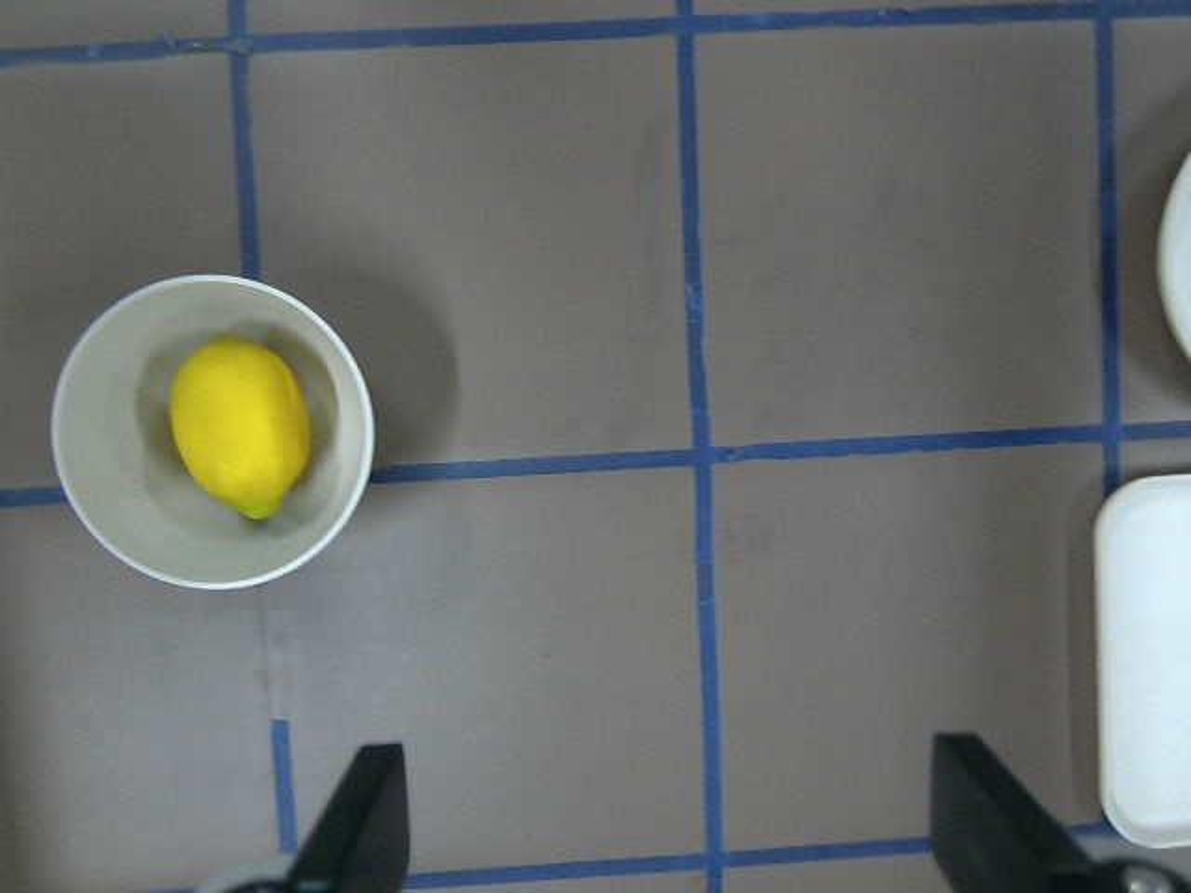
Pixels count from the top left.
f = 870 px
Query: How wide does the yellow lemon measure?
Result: 2.9 inches
